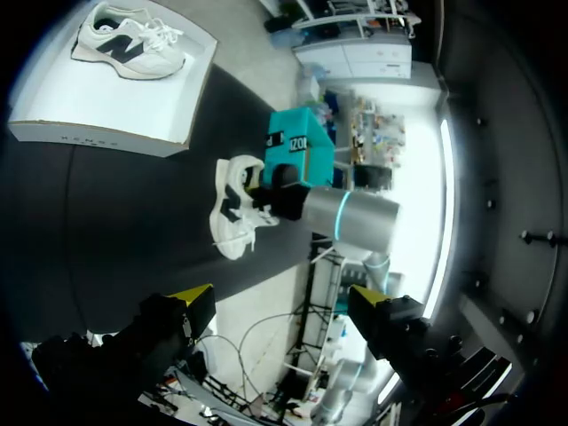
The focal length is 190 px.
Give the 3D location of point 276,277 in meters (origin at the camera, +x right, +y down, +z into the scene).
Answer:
(-0.099, 0.807, 2.434)

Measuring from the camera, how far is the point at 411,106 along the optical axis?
2.581m

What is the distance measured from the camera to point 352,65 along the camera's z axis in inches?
83.53

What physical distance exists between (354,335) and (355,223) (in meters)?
3.578

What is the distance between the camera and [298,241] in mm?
1027

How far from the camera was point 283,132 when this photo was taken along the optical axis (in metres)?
0.624

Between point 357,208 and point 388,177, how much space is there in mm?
2757

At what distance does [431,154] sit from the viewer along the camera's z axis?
8.177ft

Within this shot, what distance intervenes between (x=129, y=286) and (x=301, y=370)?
13.392 ft

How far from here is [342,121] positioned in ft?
10.197

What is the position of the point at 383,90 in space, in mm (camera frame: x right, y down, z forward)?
(1860, -2368, 2521)

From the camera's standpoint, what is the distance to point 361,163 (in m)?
2.767

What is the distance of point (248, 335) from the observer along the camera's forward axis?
196.6cm

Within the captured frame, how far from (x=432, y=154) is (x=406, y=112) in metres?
0.973

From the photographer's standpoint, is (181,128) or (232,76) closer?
(181,128)

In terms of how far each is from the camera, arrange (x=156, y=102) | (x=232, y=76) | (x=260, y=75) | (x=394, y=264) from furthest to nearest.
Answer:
(x=394, y=264) → (x=260, y=75) → (x=232, y=76) → (x=156, y=102)

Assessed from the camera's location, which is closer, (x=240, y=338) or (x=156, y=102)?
(x=156, y=102)

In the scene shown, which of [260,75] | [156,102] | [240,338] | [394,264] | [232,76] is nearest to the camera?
[156,102]

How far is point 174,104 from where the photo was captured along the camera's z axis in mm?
317

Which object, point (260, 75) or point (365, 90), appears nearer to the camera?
point (260, 75)

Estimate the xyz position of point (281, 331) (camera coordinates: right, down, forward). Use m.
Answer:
(-0.035, 1.973, 2.816)

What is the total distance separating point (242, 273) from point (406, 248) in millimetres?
3088

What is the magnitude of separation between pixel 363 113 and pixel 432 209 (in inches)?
85.48
